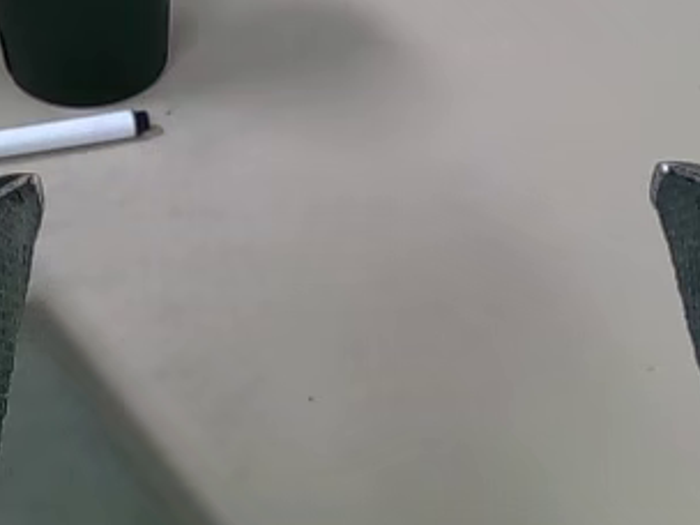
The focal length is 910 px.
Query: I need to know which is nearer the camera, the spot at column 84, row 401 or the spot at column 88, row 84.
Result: spot at column 84, row 401
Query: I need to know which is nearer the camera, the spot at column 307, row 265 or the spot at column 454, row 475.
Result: spot at column 454, row 475
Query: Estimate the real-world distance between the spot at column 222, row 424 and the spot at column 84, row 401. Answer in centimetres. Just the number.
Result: 3.5
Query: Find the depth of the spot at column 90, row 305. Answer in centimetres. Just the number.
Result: 25.5
